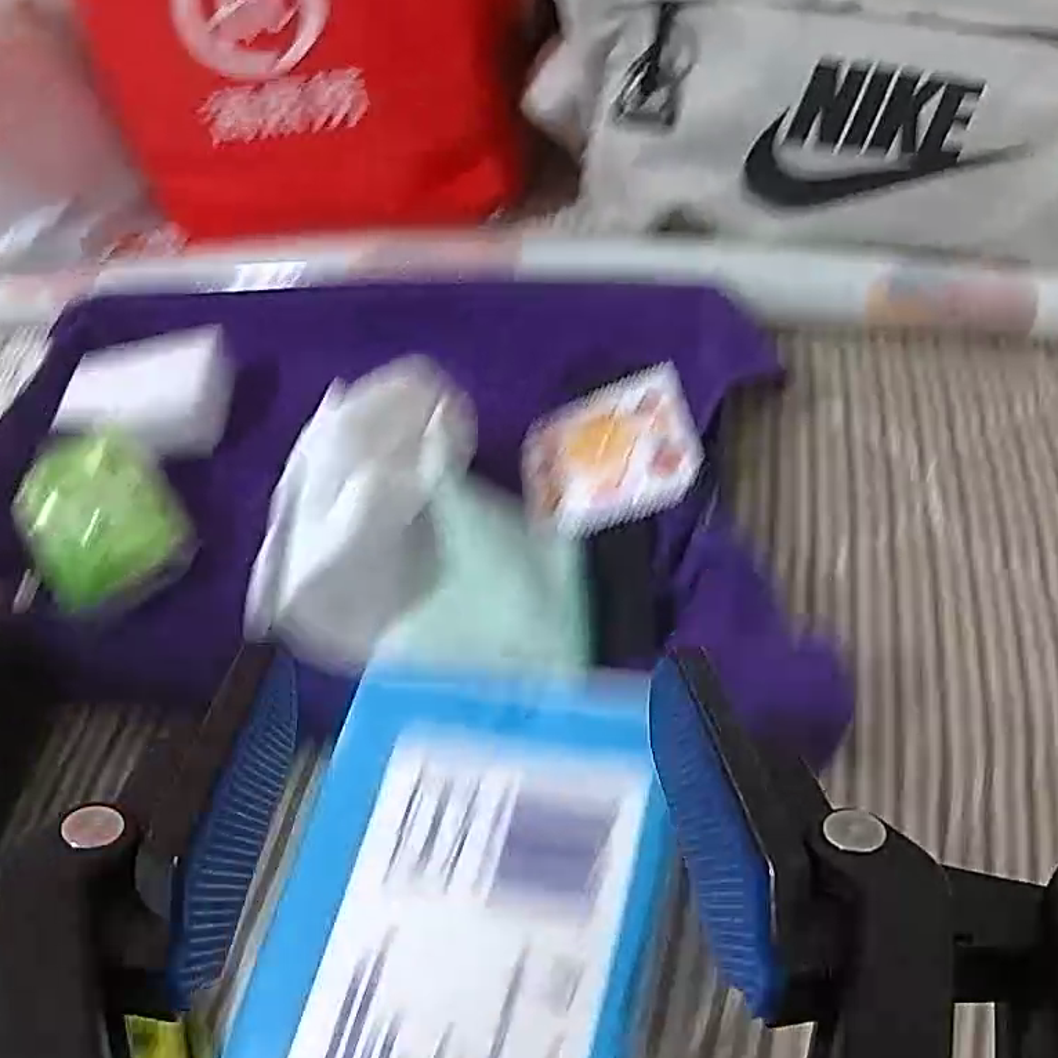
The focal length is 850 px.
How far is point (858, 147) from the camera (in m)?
0.340
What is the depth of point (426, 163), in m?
0.446
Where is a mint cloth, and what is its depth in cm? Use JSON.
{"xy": [506, 572], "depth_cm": 27.4}
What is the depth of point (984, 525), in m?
0.288
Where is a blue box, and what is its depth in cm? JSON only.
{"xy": [441, 971], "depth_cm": 16.4}
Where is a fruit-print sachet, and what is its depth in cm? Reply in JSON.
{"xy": [615, 448], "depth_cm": 32.3}
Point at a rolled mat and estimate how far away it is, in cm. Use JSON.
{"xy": [939, 304], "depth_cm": 34.1}
